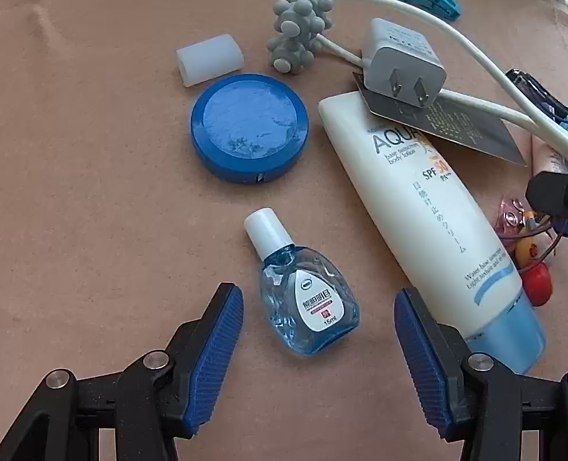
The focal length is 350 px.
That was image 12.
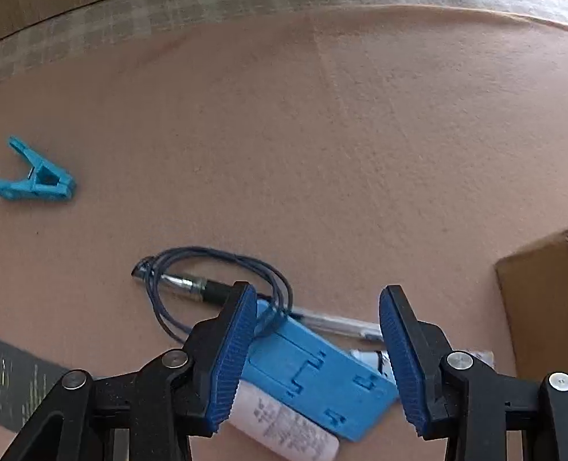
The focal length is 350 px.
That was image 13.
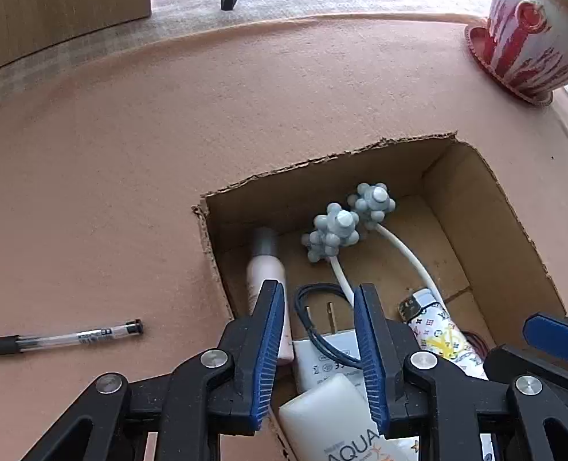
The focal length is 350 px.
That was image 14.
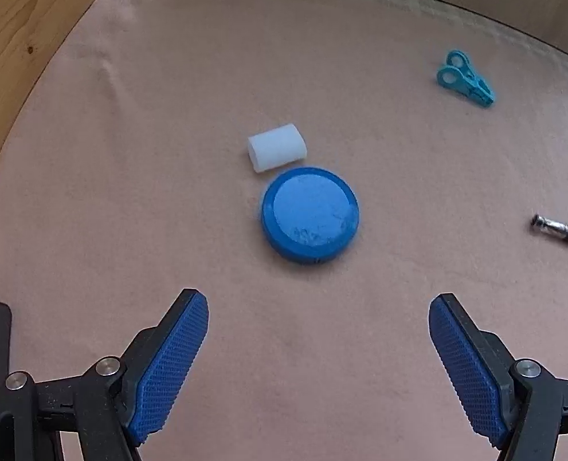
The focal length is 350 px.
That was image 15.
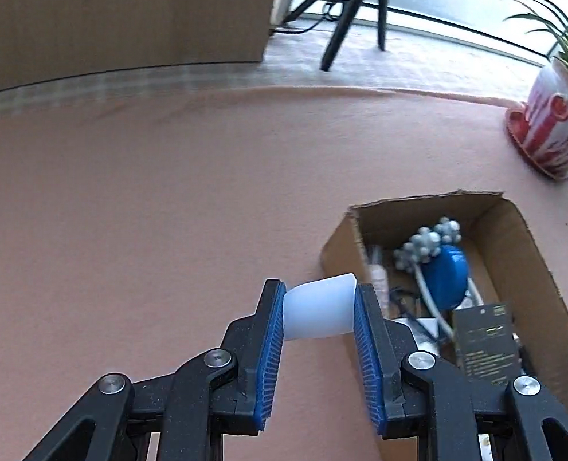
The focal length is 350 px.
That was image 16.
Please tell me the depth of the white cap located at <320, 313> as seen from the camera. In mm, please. about 120 mm
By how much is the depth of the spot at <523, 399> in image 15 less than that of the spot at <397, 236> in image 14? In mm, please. 166 mm
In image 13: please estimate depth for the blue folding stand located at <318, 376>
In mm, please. about 142 mm
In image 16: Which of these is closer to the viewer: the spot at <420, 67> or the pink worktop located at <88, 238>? the pink worktop located at <88, 238>
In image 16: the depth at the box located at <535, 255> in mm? about 244 mm
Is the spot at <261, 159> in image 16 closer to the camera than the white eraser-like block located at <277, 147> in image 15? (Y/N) N
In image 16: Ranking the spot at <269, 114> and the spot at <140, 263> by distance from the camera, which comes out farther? the spot at <269, 114>
